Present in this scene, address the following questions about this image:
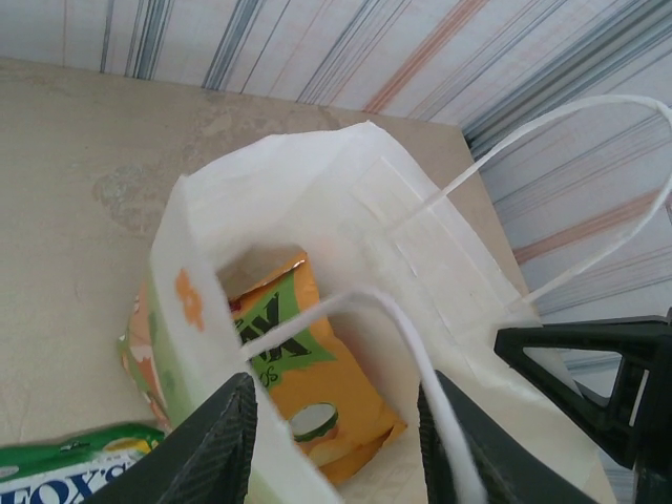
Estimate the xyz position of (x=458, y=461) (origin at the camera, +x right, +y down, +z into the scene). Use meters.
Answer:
(0.021, 0.035, 0.066)

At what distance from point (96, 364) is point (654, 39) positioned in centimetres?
84.0

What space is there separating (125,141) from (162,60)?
4.07 inches

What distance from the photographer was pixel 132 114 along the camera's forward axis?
0.44m

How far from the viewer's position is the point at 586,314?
0.72m

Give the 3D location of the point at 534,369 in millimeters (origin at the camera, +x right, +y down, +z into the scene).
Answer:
(103, 60, 205)

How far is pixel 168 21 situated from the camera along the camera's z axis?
408 mm

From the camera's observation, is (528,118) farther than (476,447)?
Yes

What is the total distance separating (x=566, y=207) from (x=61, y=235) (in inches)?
29.92

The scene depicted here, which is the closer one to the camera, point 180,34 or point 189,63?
point 180,34

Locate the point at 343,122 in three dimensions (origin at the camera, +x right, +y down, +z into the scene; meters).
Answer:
(0.019, -0.194, 0.626)

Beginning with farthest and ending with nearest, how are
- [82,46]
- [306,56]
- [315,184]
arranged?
[306,56] > [82,46] > [315,184]

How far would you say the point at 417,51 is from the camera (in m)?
0.56

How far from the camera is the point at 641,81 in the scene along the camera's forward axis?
0.63 m

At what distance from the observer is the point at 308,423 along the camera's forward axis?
30.1 centimetres

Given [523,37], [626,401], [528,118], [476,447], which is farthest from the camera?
[528,118]

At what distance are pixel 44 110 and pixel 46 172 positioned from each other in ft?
0.23

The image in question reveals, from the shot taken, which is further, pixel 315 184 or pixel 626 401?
pixel 315 184

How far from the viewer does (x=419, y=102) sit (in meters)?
0.69

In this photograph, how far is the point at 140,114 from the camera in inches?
17.52

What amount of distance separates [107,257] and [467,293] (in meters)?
0.32

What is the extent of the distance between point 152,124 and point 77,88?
0.08 m

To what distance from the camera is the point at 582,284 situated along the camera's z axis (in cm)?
71.9
